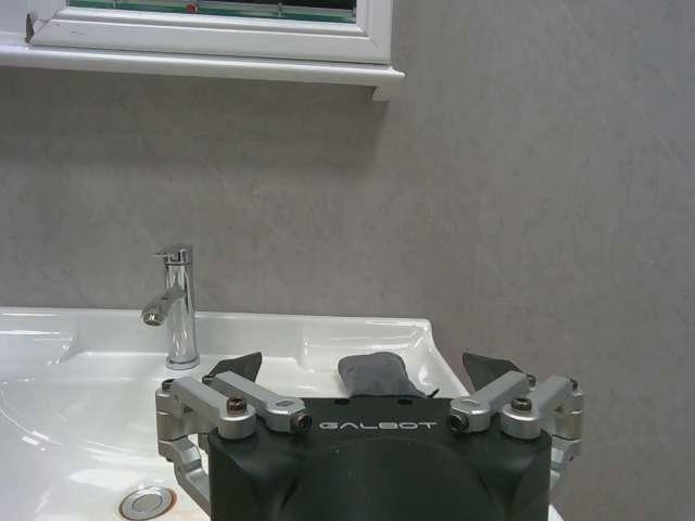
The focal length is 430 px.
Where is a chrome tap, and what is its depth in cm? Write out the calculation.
Position in the image: (179, 308)
Edge pixels: (164, 248), (172, 368)
Span in the image = √((172 − 164)² + (368 − 248)²) = 120 px
Actual span ≈ 19.0 cm
Distance from the camera = focal length × actual span / span in the image = 430 × 19.0 / 120 = 68.1 cm
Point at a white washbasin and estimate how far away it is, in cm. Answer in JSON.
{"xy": [83, 371], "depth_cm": 64.1}
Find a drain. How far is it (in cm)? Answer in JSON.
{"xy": [150, 502], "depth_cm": 54.3}
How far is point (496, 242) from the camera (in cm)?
73.3
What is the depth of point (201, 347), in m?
0.705
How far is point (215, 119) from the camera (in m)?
0.680
